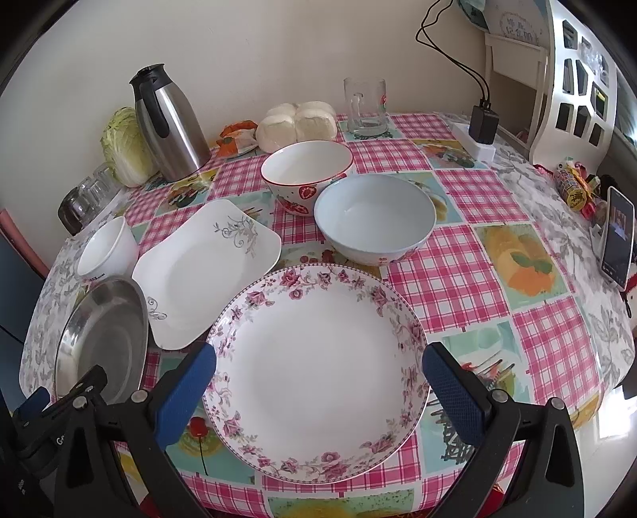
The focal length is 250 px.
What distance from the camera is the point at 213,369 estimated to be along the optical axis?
10.0 centimetres

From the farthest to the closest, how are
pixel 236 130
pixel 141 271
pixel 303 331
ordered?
pixel 236 130 → pixel 141 271 → pixel 303 331

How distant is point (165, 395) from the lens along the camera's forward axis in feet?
0.208

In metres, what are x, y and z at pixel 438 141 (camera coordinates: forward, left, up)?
(0.389, -0.240, 0.262)

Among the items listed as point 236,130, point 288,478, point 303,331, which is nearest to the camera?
point 288,478

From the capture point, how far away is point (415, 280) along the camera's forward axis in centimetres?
22.9

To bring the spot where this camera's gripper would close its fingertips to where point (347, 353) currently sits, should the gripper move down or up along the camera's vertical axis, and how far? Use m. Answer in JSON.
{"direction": "down", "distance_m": 0.029}

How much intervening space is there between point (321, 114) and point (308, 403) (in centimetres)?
42.9

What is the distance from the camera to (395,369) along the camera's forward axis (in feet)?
0.579

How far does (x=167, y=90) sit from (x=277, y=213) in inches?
14.63

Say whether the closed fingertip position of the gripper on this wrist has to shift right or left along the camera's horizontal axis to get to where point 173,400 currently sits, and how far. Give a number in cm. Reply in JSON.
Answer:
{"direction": "left", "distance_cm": 5.0}

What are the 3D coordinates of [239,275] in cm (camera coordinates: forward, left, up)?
(25.5, 8.5, -0.2)

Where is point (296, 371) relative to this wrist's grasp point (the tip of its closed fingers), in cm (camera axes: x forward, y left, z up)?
(6.1, 1.8, -4.5)

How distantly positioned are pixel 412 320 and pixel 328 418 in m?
0.101

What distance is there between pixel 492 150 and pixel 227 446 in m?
0.560

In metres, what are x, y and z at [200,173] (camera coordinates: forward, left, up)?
(0.438, 0.246, 0.209)

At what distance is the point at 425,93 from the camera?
0.481m

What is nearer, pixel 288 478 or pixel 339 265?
pixel 288 478

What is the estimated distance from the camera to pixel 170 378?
0.072 meters

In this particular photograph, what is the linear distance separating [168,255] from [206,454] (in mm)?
246

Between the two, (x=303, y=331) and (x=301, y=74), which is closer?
(x=303, y=331)

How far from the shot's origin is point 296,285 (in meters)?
0.226

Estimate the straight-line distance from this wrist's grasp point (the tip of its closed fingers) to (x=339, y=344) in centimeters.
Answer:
7.6

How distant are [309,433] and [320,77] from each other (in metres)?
0.677

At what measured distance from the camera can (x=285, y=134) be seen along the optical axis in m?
0.386

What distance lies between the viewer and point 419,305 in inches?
8.38

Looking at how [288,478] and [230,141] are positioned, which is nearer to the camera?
[288,478]
